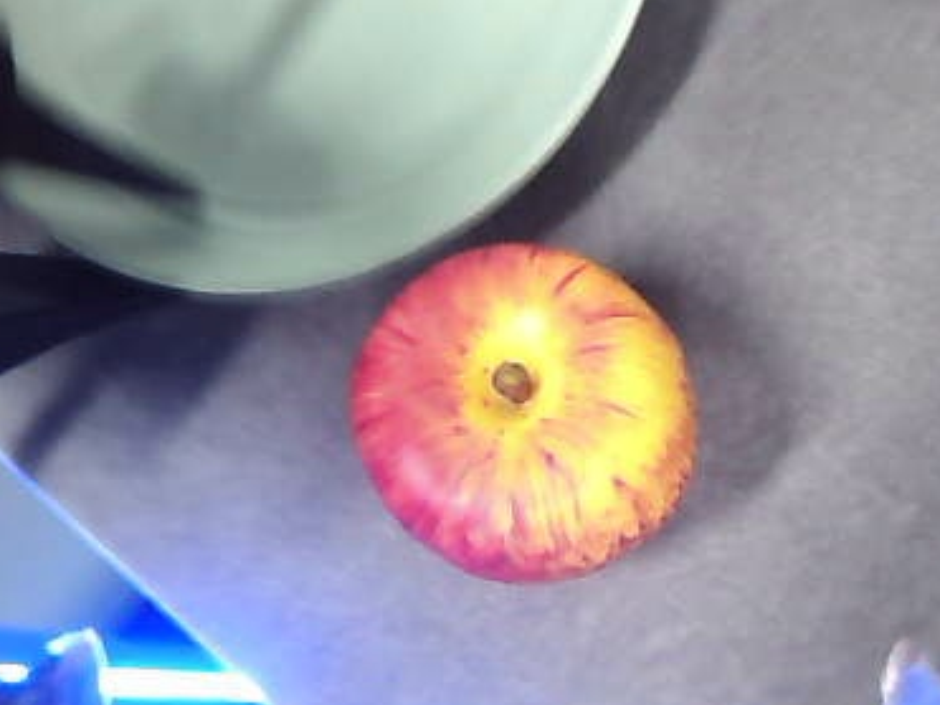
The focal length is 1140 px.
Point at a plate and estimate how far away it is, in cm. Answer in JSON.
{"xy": [358, 41], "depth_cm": 30.5}
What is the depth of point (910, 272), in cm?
26.8
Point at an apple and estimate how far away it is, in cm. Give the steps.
Pixel: (520, 401)
Edges: (403, 291), (647, 534)
Apparent span = √((647 - 403)² + (534 - 291)²) = 344 px
True span ≈ 7.0 cm
Depth = focal length × true span / apparent span = 1140 × 7.0 / 344 = 23.2 cm
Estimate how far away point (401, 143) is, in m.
0.30
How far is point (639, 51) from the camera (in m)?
0.29
